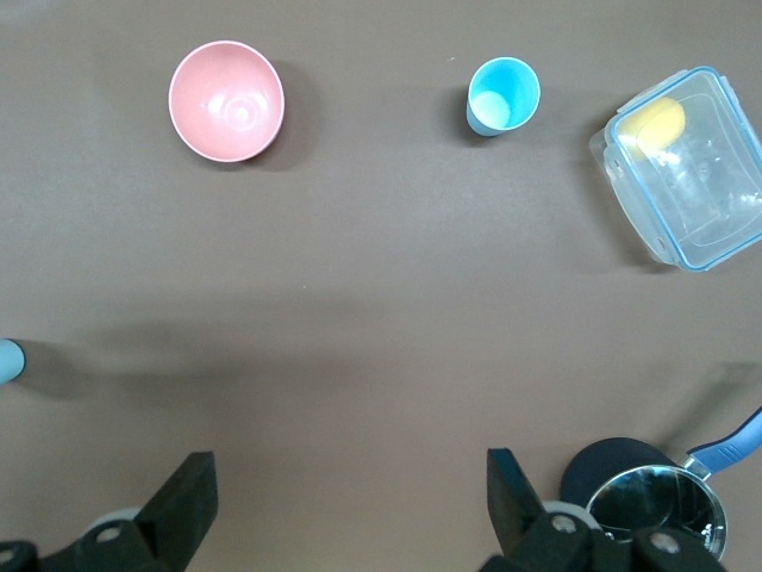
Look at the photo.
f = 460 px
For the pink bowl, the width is 5 inches.
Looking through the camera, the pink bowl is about 23 inches away.
